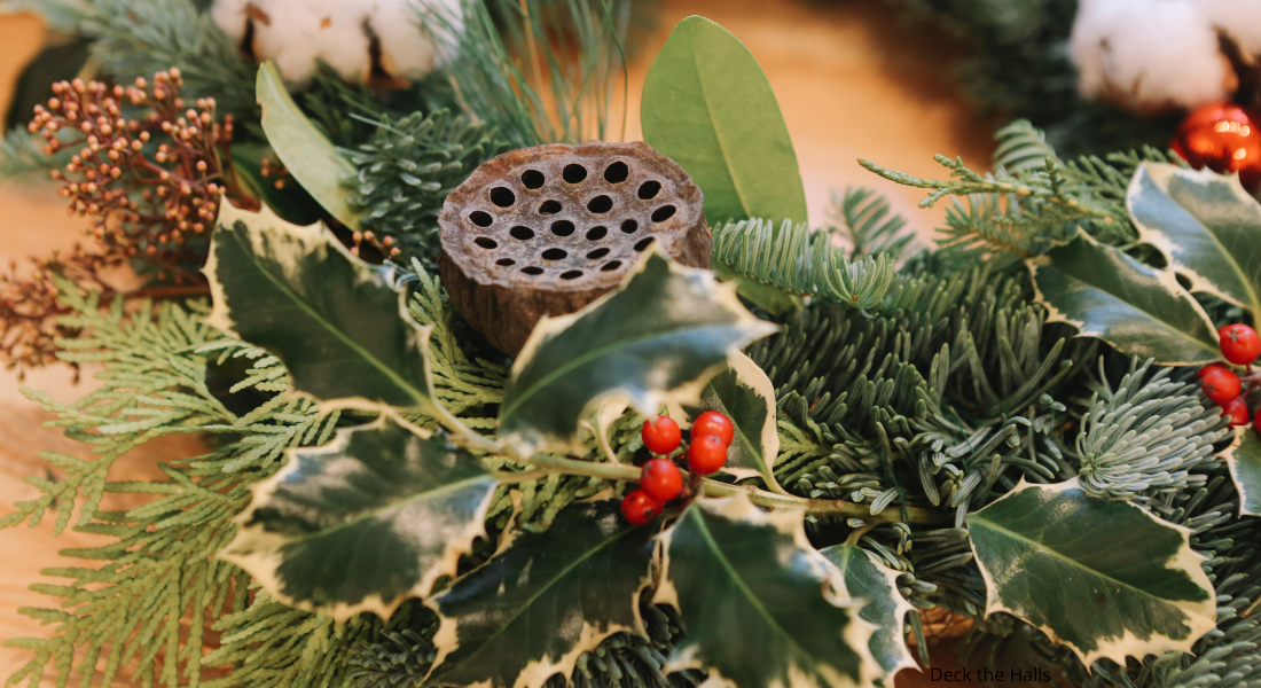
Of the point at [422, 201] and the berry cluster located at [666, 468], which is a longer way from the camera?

The point at [422, 201].

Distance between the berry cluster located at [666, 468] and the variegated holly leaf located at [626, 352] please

4.0 centimeters.

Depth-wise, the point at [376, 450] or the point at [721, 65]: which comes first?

The point at [376, 450].

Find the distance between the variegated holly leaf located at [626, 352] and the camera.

22.4 centimeters.

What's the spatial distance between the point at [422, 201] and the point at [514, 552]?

14.8 centimeters.

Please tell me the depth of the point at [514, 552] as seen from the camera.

26.4 centimeters.

